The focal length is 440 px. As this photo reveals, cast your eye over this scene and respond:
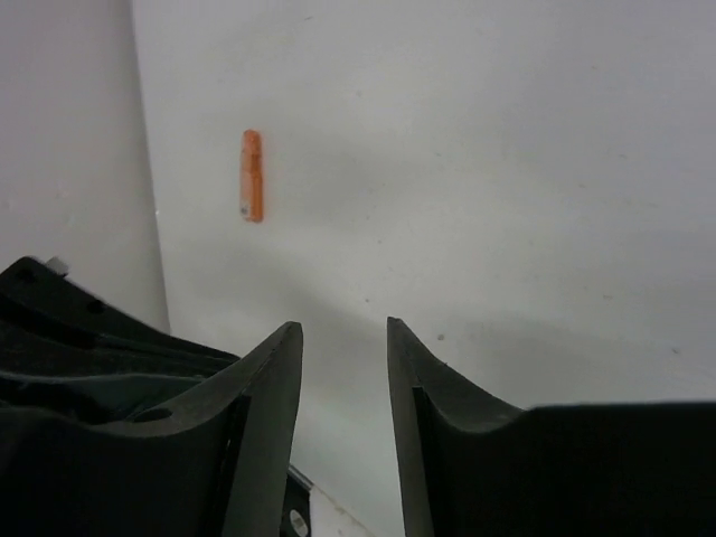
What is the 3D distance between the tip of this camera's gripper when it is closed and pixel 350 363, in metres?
0.22

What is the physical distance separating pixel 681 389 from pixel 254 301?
37.6cm

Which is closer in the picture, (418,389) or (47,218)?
(418,389)

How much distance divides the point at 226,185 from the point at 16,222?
1.085 ft

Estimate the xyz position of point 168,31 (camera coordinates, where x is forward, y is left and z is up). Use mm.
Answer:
(511, 224, 280)

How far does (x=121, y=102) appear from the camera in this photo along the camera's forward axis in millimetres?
632

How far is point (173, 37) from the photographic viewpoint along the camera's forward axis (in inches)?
19.69

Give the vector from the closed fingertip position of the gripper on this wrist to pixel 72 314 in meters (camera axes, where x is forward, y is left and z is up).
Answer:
(0.041, 0.120, 0.000)

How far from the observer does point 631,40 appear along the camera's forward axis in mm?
180

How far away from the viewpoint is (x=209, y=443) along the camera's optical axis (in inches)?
2.40

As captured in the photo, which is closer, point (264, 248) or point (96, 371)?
point (96, 371)

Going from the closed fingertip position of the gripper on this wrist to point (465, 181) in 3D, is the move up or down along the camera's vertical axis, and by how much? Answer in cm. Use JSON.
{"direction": "up", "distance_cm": 7.0}

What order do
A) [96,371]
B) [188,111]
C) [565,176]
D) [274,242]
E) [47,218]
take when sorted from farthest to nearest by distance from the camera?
[47,218] → [188,111] → [274,242] → [565,176] → [96,371]

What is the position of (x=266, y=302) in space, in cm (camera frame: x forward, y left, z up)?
(44.7, 9.4, -3.1)

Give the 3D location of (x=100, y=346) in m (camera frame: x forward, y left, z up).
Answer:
(0.186, 0.111, -0.032)

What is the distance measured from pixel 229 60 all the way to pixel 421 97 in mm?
243

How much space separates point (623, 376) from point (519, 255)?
0.247 ft

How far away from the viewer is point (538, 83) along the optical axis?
210mm

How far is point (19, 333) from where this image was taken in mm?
179

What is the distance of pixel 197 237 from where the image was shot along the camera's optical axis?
1.806 ft

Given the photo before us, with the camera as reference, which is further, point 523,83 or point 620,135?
point 523,83

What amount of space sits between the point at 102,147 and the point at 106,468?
705 mm

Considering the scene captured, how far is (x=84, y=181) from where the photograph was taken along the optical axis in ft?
2.03

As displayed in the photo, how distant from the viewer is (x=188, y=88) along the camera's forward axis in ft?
1.63

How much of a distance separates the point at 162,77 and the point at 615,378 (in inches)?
22.75

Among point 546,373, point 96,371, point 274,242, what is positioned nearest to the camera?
point 96,371

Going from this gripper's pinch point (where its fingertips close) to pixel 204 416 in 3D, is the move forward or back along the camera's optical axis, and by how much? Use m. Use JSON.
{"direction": "back", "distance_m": 0.078}
